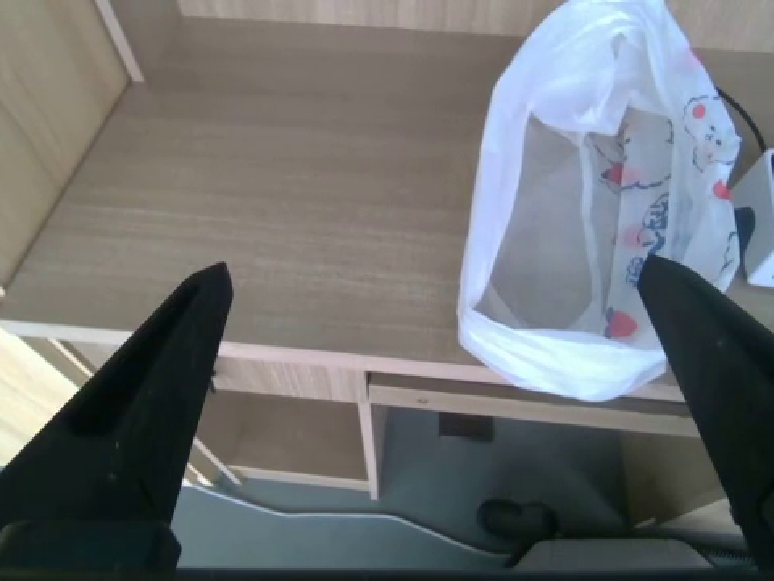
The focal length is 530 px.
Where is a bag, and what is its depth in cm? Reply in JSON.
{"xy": [611, 142], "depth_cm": 54.5}
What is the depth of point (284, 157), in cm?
54.2
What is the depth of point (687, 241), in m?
0.410
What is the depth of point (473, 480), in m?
1.057
